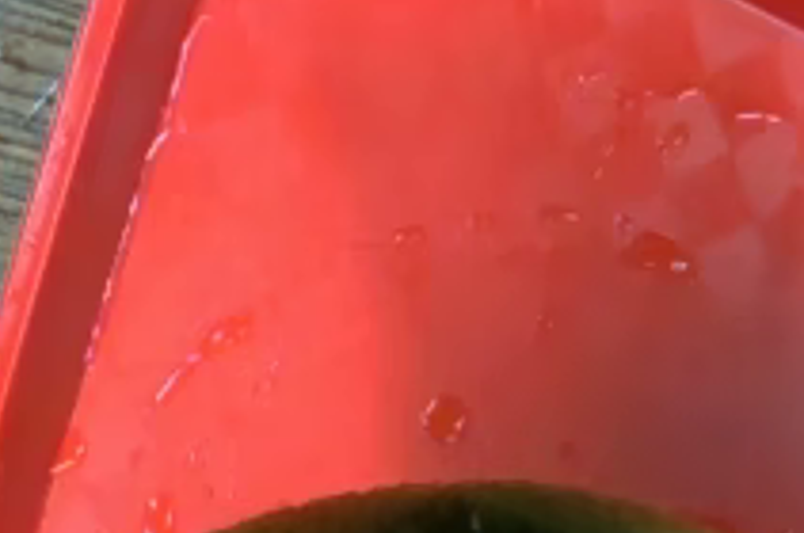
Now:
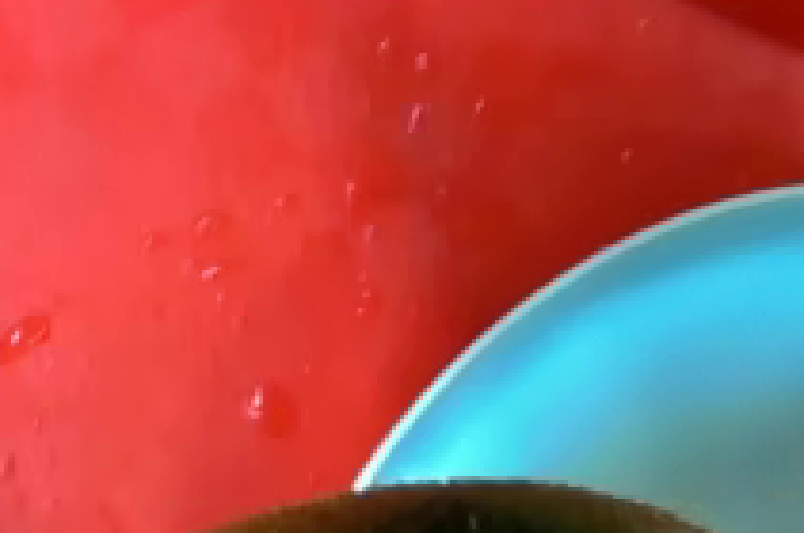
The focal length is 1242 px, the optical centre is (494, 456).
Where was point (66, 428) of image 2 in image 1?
[256, 424]
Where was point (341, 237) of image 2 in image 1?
[524, 259]
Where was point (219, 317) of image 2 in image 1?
[406, 328]
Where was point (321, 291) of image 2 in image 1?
[502, 308]
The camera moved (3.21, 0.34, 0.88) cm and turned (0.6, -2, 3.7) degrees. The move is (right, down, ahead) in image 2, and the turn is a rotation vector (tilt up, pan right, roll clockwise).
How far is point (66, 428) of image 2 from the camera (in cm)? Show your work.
In image 1: (256, 424)
Lens distortion: small
With the camera's turn undone = (256, 424) rotated by (-0.6, 2, -3.7) degrees = (300, 451)
Disparity in x = 300 - 66 = 234 px
Pixels from centre = 300 - 494 = -194 px
Depth = (focal length * move right - pixels from centre * move ahead) / disparity = (1242 * 3.21 - (-194) * 0.88) / 234 = (3986.82 - (-170.72)) / 234 = 4157.54 / 234 = 17.8 cm
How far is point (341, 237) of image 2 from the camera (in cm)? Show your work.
In image 1: (524, 259)
Lens distortion: small
With the camera's turn undone = (524, 259) rotated by (-0.6, 2, -3.7) degrees = (555, 269)
Disparity in x = 555 - 341 = 214 px
Pixels from centre = 555 - 494 = 61 px
Depth = (focal length * move right - pixels from centre * move ahead) / disparity = (1242 * 3.21 - 61 * 0.88) / 214 = (3986.82 - 53.68) / 214 = 3933.14 / 214 = 18.4 cm
